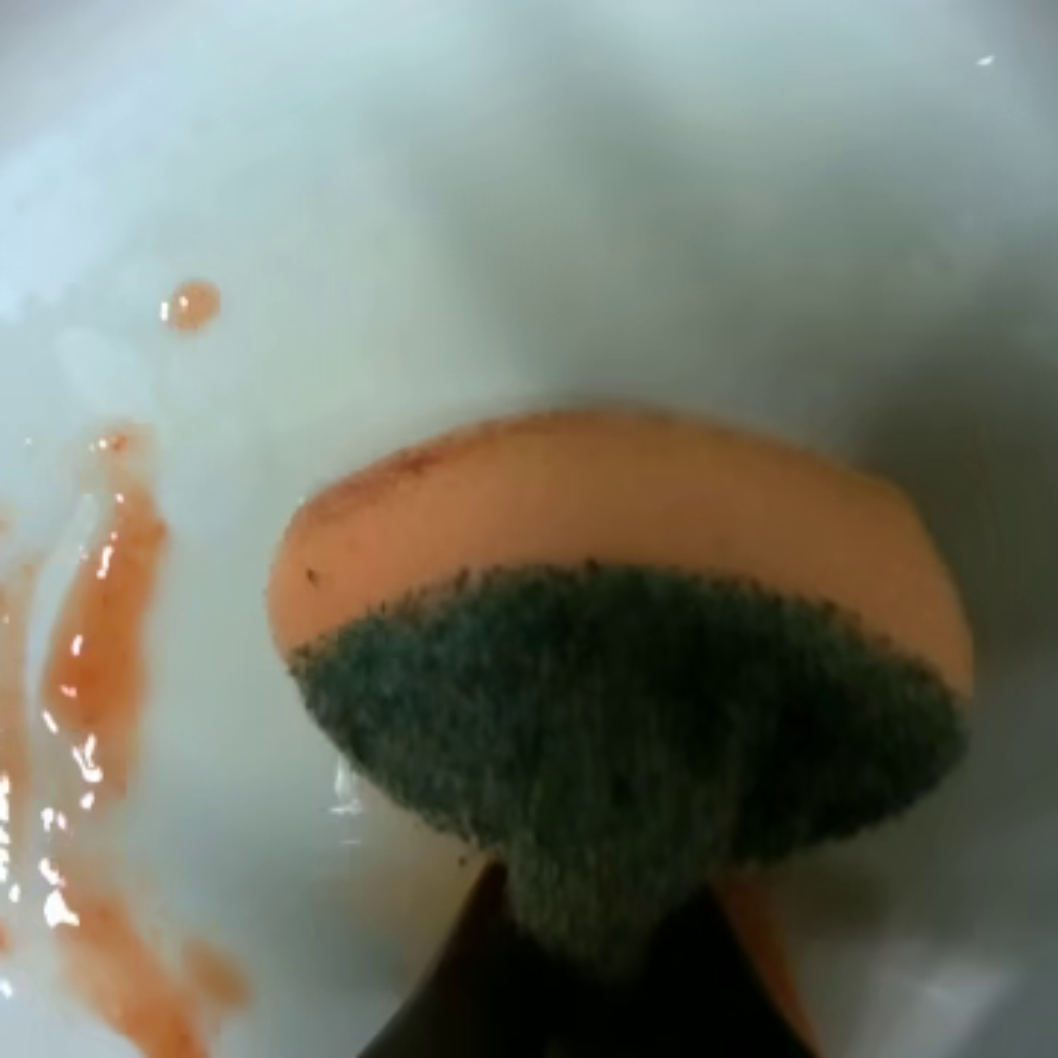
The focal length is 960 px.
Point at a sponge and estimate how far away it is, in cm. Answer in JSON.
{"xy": [618, 630], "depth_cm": 7.0}
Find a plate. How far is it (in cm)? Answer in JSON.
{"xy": [1012, 245], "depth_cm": 9.6}
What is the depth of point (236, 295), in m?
0.078
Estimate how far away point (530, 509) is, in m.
0.074
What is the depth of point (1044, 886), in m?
0.118
